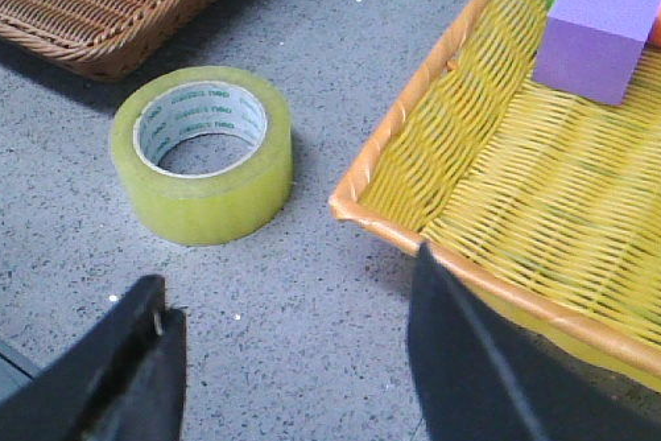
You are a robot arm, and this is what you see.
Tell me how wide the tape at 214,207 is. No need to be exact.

Approx. 105 millimeters.

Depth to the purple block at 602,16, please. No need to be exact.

Approx. 410 millimeters.

